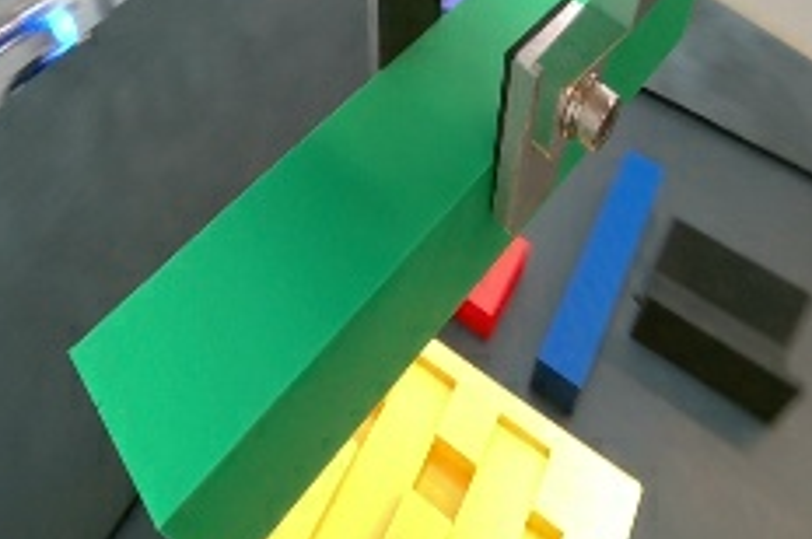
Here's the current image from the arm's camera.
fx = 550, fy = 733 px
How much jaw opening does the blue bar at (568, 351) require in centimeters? 4.0 centimetres
